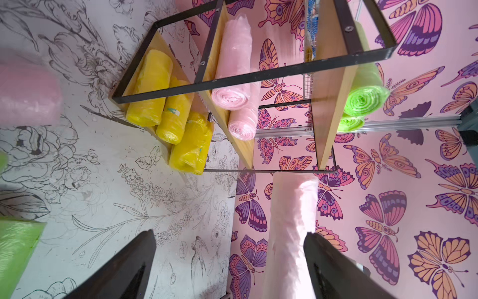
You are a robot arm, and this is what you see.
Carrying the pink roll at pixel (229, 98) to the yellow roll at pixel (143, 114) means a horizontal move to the left in the frame.
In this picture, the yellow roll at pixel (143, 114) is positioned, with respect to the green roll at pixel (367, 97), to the left.
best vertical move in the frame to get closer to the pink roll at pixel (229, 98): up
